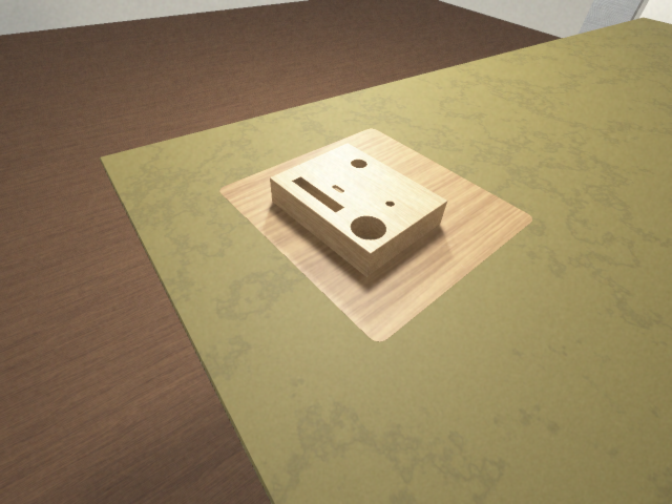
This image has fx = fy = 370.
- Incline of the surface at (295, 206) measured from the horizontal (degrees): 90 degrees
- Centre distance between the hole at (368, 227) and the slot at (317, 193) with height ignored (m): 0.09 meters
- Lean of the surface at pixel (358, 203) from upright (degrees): 90 degrees
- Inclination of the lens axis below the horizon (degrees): 46 degrees
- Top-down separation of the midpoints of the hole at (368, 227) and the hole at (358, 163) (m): 0.14 meters
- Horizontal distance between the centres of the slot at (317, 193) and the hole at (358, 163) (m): 0.09 meters
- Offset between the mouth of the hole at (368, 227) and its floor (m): 0.03 meters
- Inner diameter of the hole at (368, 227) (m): 0.04 meters
